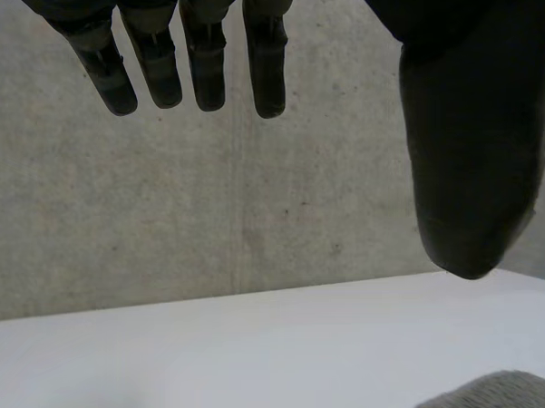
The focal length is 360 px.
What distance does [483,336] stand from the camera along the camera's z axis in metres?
0.500

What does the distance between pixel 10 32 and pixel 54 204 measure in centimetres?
25.7

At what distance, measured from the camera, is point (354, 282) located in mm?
751

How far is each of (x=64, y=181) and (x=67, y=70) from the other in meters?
0.172

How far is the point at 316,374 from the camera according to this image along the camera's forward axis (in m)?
0.384

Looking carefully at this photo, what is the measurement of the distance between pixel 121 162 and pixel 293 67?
357mm

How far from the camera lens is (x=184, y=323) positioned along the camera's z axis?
52.2 cm

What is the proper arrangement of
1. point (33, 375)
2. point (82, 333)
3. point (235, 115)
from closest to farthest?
point (33, 375)
point (82, 333)
point (235, 115)

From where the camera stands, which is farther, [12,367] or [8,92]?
[8,92]

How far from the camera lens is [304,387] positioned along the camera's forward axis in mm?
357

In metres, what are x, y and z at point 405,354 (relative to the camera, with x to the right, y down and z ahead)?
(0.165, 0.186, 0.437)

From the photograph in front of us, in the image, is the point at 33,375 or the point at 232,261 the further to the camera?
the point at 232,261

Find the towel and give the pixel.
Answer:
(499,398)

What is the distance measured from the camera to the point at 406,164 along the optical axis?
2.590 ft

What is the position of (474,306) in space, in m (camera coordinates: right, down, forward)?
(0.358, 0.181, 0.624)

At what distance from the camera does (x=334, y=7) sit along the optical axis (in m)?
0.700

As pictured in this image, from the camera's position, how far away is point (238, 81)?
640 mm

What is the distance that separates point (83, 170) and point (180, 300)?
0.884 ft
